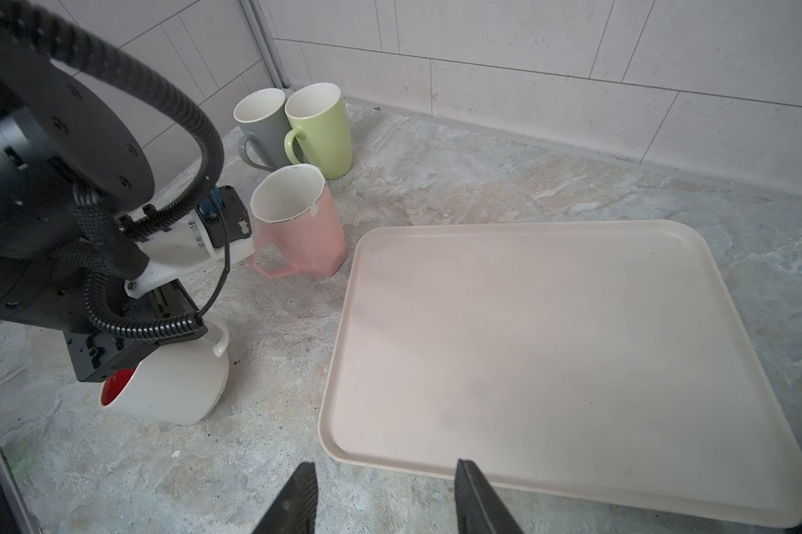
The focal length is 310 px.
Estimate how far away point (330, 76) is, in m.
0.626
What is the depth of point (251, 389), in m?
0.363
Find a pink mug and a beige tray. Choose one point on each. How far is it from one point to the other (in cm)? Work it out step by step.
Pink mug: at (300, 223), depth: about 33.1 cm
Beige tray: at (558, 340), depth: about 32.4 cm
Gap in the image plane: about 29.3 cm
Depth gap = 33.1 - 32.4 = 0.7 cm
Straight-line distance = sqrt(gap in the image plane^2 + depth gap^2) = sqrt(29.3^2 + 0.7^2) = 29.3 cm
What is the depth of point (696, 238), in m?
0.353
